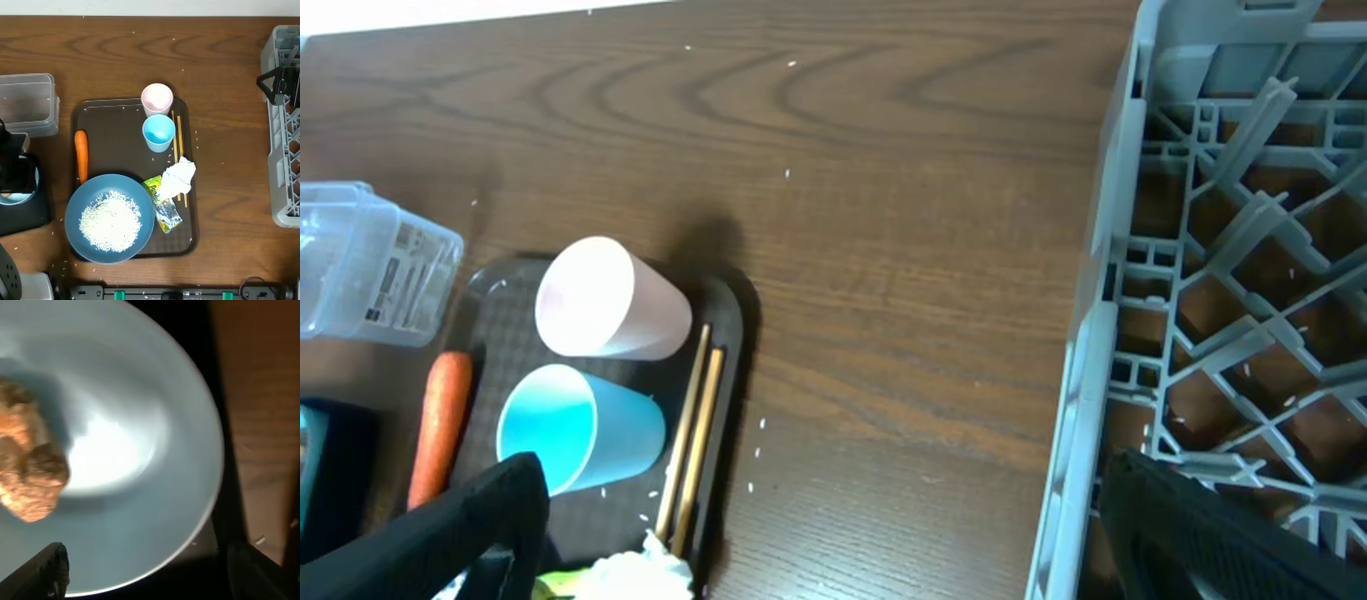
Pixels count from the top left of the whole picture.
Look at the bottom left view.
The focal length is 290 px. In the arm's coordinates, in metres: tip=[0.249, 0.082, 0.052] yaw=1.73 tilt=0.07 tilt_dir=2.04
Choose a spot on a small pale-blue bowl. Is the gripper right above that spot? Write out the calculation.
Small pale-blue bowl: at (129, 427)
Spot straight below the gripper: (140, 480)
Offset right in the picture ≈ -0.004 m
Offset up in the picture ≈ 0.025 m
Picture right, in the arm's axes = (cos(yaw), sin(yaw)) = (cos(1.73), sin(1.73)) = (-0.159, 0.987)
Picture up, in the arm's axes = (-sin(yaw), cos(yaw)) = (-0.987, -0.159)
Move = offset right × picture right + offset up × picture up = -0.004 × (-0.159, 0.987) + 0.025 × (-0.987, -0.159) = (-0.024, -0.008) m
New position = tip + move = (0.249, 0.082) + (-0.024, -0.008) = (0.225, 0.074) m
Distance to move = √((-0.024)² + (-0.008)²) = 0.025 m
Lined up (within 0.02 m)? 0.025 ≥ 0.02, so no
